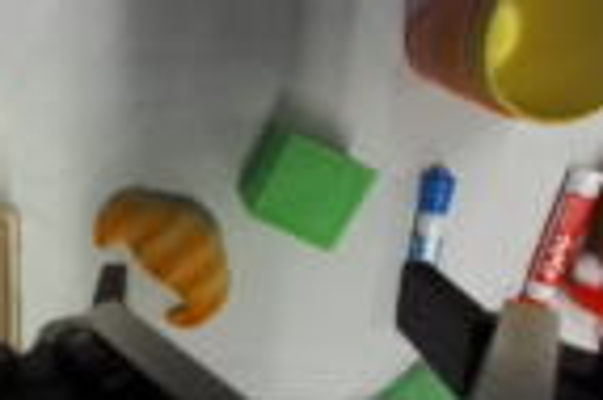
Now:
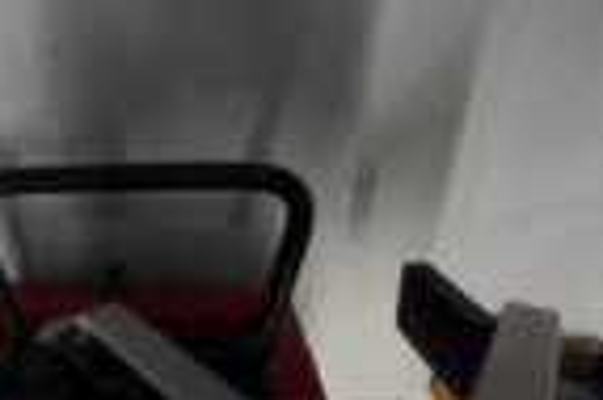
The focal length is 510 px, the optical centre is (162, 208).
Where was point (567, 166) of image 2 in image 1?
[135, 82]
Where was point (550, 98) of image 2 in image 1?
[114, 42]
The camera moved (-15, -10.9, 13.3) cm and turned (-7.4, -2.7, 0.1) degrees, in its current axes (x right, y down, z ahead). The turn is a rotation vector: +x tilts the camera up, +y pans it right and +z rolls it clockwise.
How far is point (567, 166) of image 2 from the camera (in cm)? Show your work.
Same point in image 1: (135, 82)
Lens distortion: small
Corrected for the turn = (135, 82) rotated by (7.4, 2.7, -0.1) degrees = (158, 10)
Disparity in x = 158 − 567 = -409 px
Pixels from centre = 158 − 162 = -4 px
Depth = (focal length × move right − pixels from centre × move ahead) ÷ disparity = (510 × (-15) − (-4) × 13.3) ÷ (-409) = (-7650 − (-53.2)) ÷ (-409) = -7596.8 ÷ (-409) = 18.6 cm
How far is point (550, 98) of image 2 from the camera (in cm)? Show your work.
Same point in image 1: (114, 42)
Lens distortion: small
Corrected for the turn = (114, 42) rotated by (7.4, 2.7, -0.1) degrees = (136, -34)
Disparity in x = 136 − 550 = -414 px
Pixels from centre = 136 − 162 = -26 px
Depth = (focal length × move right − pixels from centre × move ahead) ÷ disparity = (510 × (-15) − (-26) × 13.3) ÷ (-414) = (-7650 − (-345.8)) ÷ (-414) = -7304.2 ÷ (-414) = 17.6 cm
